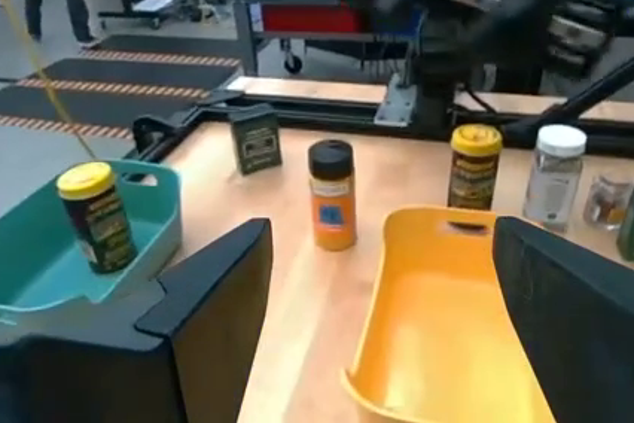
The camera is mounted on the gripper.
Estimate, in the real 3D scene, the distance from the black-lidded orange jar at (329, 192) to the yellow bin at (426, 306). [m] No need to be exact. Just about 0.14m.
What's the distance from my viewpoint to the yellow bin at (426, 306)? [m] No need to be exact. Maybe 0.44m.
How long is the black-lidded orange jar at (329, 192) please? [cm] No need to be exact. Best guess, 12cm.
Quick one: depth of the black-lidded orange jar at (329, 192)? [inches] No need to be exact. Roughly 19in from the viewpoint.
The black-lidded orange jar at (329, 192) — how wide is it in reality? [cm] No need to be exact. Roughly 4cm.
